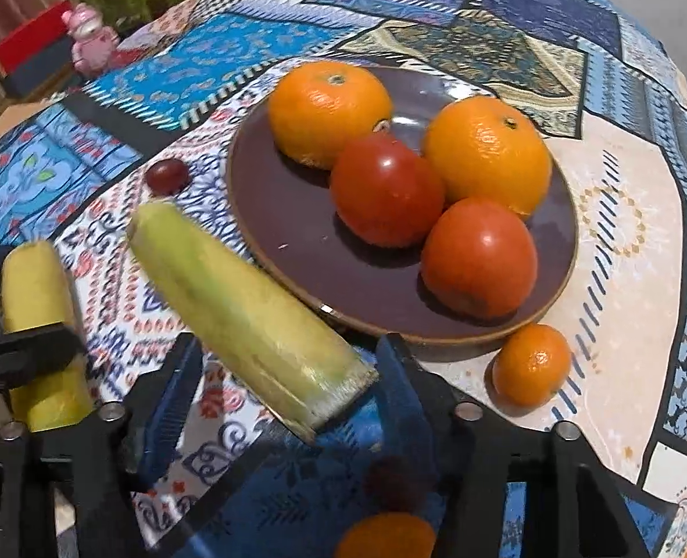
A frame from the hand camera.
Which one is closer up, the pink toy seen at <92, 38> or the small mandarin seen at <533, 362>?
Closer: the small mandarin

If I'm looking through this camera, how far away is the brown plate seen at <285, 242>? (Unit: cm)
Around 15.5 cm.

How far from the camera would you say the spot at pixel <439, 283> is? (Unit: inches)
About 5.3 in.

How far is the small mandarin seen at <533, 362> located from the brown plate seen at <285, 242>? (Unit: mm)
114 mm

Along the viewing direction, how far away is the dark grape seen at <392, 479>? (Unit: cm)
About 11.8 cm.

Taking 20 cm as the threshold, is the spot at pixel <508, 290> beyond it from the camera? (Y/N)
N

